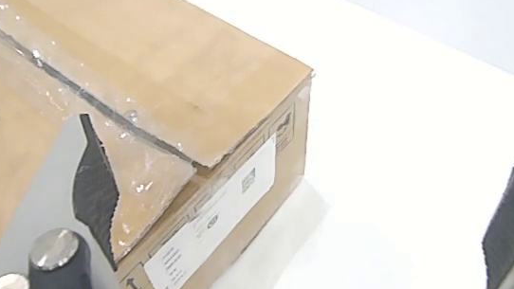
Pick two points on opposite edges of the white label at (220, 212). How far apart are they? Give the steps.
Real size ≈ 12.6 cm
Edge pixels: (153, 286), (275, 153)
Size in pixels = sqrt((275 - 153)^2 + (286 - 153)^2) = 180 px
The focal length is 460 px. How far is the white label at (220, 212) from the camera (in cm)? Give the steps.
Depth = focal length * real size / size in pixels = 460 * 12.6 / 180 = 32.2 cm
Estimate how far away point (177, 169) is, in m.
0.29
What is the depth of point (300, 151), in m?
0.41
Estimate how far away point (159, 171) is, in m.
0.29
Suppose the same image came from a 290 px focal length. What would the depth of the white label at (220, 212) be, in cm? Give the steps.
Depth = focal length * real size / size in pixels = 290 * 12.6 / 180 = 20.3 cm
